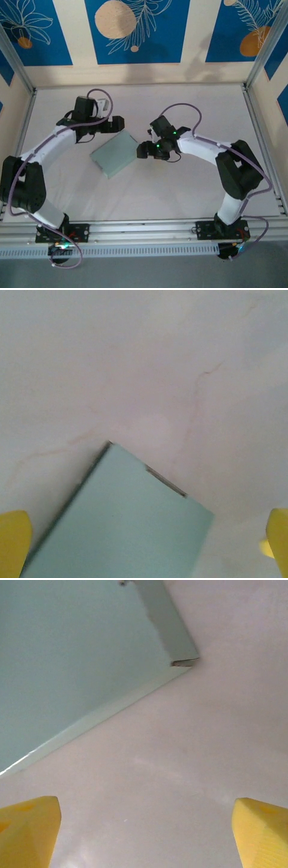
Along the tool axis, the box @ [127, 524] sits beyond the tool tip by 8.0 cm.
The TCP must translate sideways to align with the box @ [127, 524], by 1.8 cm left.
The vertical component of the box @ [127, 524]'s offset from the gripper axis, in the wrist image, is 8.6 cm down.
